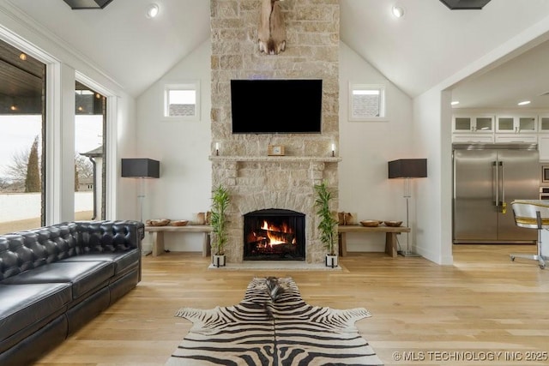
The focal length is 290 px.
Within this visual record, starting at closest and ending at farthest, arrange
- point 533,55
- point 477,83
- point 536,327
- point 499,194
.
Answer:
point 536,327
point 533,55
point 477,83
point 499,194

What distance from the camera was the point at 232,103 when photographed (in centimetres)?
446

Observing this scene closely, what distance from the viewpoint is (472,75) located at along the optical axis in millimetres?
3904

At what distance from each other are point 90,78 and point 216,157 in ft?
6.74

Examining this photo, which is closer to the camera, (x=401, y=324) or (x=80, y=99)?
(x=401, y=324)

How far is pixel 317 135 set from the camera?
4.55m

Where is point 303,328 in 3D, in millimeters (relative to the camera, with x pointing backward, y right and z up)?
(-2445, 239, -1212)

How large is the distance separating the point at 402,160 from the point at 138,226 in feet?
13.5

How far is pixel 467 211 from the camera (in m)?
5.97

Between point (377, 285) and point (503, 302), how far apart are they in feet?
4.10

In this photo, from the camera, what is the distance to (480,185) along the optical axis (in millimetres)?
5980

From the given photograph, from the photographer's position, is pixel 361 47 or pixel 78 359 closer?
pixel 78 359

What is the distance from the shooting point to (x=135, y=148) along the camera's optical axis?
5473mm

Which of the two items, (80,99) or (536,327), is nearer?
(536,327)

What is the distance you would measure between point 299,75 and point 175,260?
354cm

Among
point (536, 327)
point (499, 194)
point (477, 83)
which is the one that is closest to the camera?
point (536, 327)

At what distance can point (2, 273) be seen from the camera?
7.83 ft

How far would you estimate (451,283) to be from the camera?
3.67 meters

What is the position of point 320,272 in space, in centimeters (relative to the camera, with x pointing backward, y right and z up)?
(-414, 65, -125)

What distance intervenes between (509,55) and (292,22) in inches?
113

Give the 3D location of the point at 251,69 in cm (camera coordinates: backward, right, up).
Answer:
(-453, -35, 174)

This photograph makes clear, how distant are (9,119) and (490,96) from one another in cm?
722

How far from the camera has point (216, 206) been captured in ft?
14.4
